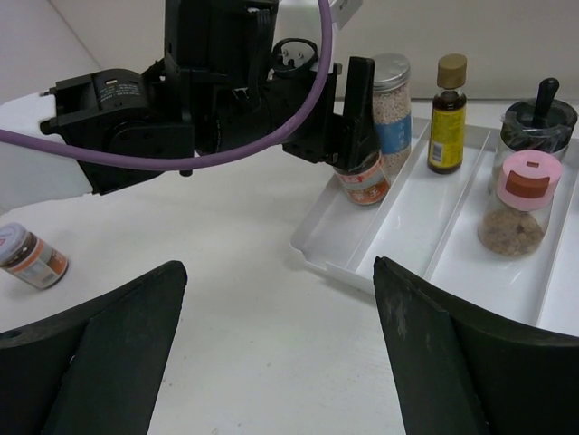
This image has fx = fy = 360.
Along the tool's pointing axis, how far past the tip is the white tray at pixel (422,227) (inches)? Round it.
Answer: 8 in
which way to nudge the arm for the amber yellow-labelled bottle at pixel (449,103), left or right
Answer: right
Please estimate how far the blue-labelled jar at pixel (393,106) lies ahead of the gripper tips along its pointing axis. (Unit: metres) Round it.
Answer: 0.28 m
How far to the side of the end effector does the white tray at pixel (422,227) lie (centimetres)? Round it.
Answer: right by 17 cm
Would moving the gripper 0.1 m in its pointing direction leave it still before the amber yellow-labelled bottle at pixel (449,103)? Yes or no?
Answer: yes
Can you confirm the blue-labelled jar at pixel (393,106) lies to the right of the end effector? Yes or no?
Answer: yes
